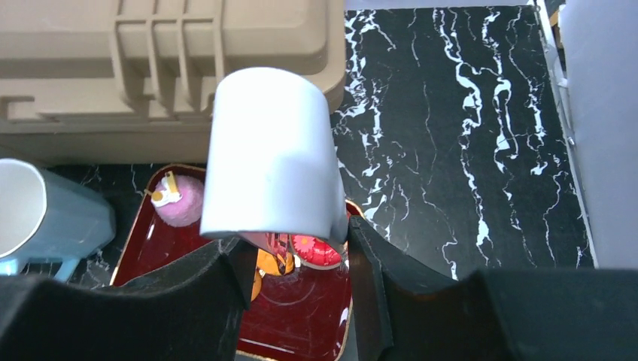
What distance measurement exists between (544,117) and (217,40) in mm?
387

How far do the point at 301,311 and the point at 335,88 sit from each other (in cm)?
23.2

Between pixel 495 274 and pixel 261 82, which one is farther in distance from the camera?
pixel 261 82

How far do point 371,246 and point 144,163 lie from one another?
1.177ft

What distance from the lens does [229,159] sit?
0.098 metres

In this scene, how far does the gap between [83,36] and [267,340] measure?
288mm

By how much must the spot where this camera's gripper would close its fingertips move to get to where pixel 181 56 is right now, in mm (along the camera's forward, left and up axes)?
(19, 64, 84)

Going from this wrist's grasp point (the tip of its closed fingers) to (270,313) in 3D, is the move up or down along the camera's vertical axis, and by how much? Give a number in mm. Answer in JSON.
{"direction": "down", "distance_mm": 114}

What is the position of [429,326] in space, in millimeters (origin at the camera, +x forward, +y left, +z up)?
(49, -17, -21)

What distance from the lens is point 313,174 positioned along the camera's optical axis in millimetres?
104

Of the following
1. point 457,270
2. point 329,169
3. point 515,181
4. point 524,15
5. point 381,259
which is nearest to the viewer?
point 381,259

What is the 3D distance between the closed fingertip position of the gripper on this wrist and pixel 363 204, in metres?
0.220

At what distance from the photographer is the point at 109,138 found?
0.924ft

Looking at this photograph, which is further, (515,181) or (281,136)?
(515,181)

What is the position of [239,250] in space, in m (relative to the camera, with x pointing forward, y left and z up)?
(0.106, 0.026, -0.022)

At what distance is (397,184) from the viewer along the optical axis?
367 millimetres

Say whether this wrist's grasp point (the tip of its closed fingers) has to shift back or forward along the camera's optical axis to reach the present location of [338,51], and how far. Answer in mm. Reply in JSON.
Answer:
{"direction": "forward", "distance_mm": 44}

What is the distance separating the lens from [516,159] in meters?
0.371

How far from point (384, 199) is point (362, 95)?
0.133 m

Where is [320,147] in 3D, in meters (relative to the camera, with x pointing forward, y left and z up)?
(0.110, 0.000, 0.012)

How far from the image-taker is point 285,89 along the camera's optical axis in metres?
0.108

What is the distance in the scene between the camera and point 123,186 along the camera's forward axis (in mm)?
374

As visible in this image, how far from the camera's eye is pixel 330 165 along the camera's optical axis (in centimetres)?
11.5

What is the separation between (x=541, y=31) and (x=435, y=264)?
1.104 ft

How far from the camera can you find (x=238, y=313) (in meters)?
0.105

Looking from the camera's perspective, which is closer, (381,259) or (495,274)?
(495,274)

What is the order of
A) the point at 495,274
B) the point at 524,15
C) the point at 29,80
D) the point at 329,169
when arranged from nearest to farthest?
the point at 495,274 → the point at 329,169 → the point at 29,80 → the point at 524,15
